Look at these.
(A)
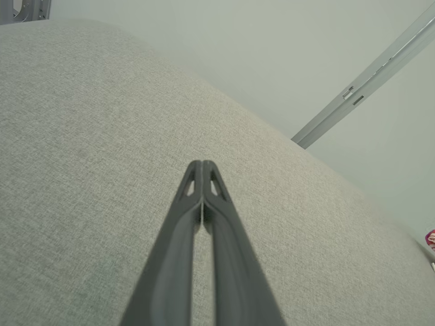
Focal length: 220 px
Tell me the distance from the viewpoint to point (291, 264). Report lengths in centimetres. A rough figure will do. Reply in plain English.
It's 24 cm away.
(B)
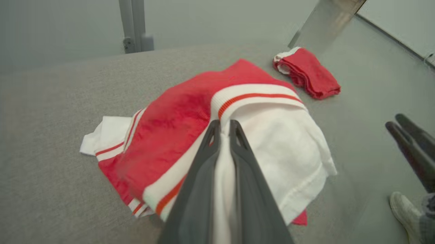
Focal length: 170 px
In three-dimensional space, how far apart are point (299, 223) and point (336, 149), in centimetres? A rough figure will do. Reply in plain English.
It comes to 20 cm.
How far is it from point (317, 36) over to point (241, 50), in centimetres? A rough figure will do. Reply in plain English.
214 cm or so.
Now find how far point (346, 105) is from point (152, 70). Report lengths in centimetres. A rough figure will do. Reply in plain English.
Looks like 48 cm.
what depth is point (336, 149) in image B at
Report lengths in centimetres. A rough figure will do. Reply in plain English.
It's about 32 cm away.
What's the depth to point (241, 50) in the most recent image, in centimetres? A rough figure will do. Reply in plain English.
Roughly 45 cm.
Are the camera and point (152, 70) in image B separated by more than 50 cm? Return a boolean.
false
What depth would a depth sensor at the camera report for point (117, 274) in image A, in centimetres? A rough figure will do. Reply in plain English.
I'd say 14 cm.
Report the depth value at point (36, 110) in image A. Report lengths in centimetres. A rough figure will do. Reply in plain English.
It's about 18 cm away.
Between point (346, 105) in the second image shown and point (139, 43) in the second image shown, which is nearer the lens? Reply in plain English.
That's point (346, 105) in the second image shown.
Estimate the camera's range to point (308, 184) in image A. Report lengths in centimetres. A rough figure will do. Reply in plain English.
That's 37 cm.
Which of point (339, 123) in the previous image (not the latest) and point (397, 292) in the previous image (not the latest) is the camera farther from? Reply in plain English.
Point (339, 123) in the previous image (not the latest), it's more distant.
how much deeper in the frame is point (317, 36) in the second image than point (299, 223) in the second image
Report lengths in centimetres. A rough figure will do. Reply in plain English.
It's 184 cm farther away.
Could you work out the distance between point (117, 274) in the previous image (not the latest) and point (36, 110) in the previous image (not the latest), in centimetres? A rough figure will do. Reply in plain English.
Around 16 cm, point to point.
